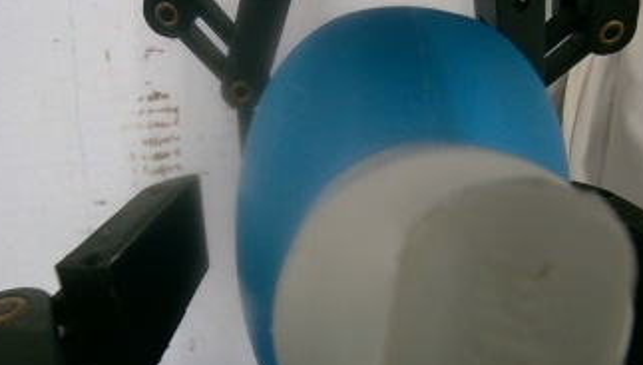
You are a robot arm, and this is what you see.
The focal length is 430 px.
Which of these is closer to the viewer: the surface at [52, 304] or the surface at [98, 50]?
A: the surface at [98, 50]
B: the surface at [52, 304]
B: the surface at [52, 304]
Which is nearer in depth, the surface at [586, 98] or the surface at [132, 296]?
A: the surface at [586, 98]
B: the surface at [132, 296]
B: the surface at [132, 296]
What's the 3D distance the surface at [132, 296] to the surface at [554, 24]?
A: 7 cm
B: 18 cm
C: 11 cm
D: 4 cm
C: 11 cm
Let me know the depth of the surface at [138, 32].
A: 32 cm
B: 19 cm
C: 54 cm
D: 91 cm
A: 32 cm
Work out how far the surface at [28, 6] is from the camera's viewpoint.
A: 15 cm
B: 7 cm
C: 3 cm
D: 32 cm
D: 32 cm
